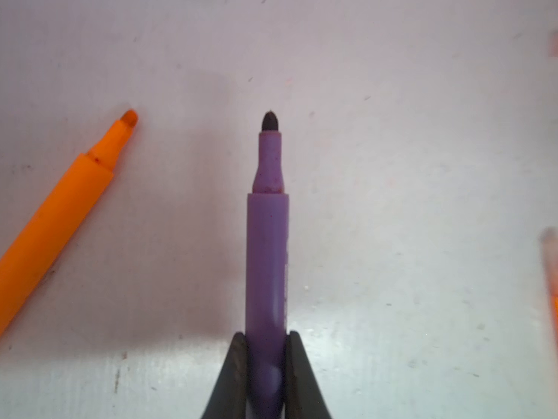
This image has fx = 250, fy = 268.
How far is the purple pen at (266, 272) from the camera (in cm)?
8.1
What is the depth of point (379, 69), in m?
0.146
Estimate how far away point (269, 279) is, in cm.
8.1
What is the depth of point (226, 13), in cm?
12.7
